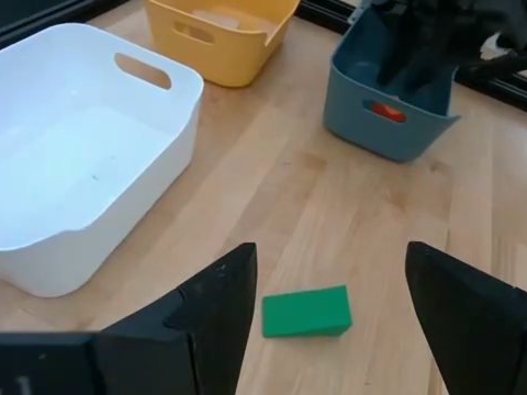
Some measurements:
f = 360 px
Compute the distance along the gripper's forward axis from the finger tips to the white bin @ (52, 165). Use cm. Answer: 19.3 cm
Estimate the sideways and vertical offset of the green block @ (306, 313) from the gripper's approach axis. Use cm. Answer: 0.3 cm left and 10.9 cm down
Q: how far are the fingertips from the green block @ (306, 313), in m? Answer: 0.161 m
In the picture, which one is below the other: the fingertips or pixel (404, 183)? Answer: the fingertips
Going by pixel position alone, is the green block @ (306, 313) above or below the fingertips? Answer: below
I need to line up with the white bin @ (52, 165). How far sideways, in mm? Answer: 217 mm left
